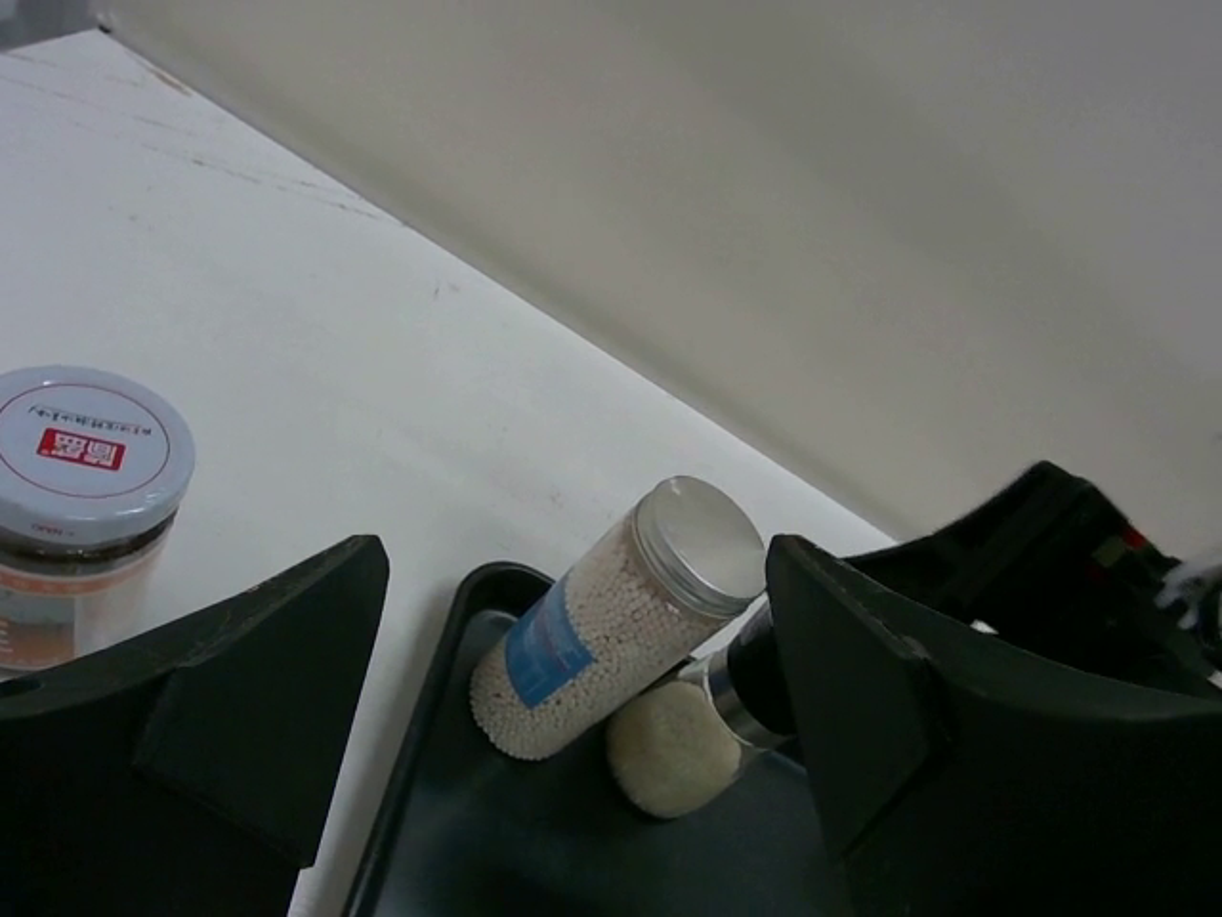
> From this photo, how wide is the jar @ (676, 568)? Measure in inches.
2.1 inches
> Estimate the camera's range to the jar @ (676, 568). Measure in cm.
26.4 centimeters
